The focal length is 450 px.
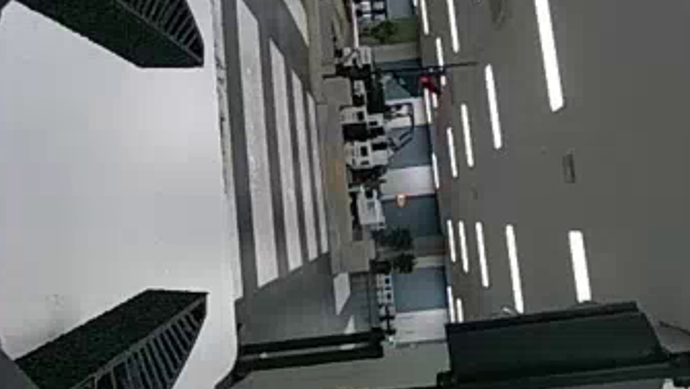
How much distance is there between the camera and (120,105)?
0.48m

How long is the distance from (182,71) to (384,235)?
13.07 m

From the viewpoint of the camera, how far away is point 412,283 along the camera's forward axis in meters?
14.10

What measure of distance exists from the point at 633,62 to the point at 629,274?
1.53 metres

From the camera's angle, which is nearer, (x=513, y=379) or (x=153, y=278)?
(x=153, y=278)

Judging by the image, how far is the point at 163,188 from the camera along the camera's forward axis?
1.818 ft

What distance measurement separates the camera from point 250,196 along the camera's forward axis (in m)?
3.29

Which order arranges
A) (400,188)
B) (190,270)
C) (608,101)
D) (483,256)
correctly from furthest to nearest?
1. (400,188)
2. (483,256)
3. (608,101)
4. (190,270)

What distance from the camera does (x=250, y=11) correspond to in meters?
3.77

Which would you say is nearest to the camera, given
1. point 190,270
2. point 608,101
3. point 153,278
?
point 153,278

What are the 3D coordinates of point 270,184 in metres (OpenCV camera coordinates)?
(-0.629, -0.090, 3.865)

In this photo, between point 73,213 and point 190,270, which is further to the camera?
point 190,270

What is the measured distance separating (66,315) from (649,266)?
3441mm

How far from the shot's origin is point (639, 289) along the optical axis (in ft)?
10.09

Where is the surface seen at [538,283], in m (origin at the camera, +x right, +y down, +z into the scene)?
(2.372, 1.086, 5.396)

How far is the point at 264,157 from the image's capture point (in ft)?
12.31

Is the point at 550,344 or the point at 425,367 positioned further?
the point at 425,367

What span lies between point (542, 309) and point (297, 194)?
324.0 centimetres

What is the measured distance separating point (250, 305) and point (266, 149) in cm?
135.6

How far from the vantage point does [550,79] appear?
4192 millimetres

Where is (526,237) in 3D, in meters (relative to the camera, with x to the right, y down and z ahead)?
(2.359, 0.563, 5.724)

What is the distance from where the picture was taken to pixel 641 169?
9.450 feet

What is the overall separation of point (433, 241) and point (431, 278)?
137.3cm
